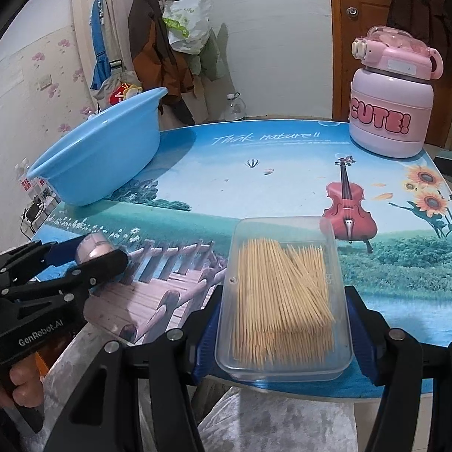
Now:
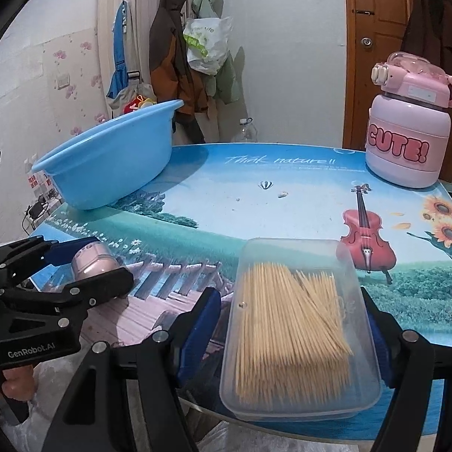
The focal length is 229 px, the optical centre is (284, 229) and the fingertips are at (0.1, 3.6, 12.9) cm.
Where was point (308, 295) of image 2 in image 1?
[297, 268]
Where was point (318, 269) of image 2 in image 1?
[307, 243]
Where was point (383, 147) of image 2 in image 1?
[365, 120]
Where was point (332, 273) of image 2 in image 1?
[320, 246]
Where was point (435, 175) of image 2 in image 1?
[419, 145]
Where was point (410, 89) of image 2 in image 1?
[389, 63]
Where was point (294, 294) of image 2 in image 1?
[283, 267]
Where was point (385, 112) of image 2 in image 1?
[365, 86]
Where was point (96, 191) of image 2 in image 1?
[91, 187]
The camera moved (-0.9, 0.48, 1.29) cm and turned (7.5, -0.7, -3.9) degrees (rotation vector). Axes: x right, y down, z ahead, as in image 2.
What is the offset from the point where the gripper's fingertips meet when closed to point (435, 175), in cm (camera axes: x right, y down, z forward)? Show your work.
Same point in image 1: (419, 145)
Lens distortion: too large to triangulate
Estimated depth ≈ 22.8 cm
Right of the camera ≈ 18.4 cm
Down from the camera ≈ -6.6 cm
Offset = (right, down, depth) − fingertips = (18.4, -6.6, 22.8) − (0.1, 3.6, 12.9) = (18.3, -10.2, 9.9) cm
Between the fingers? no
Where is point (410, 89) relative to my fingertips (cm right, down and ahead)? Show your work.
Same point in image 1: (389, 63)
Lens distortion: too large to triangulate
Estimated depth ≈ 17.9 cm
Right of the camera ≈ 13.2 cm
Down from the camera ≈ -14.7 cm
Offset = (right, down, depth) − fingertips = (13.2, -14.7, 17.9) − (0.1, 3.6, 12.9) = (13.1, -18.3, 5.0) cm
Between the fingers? no
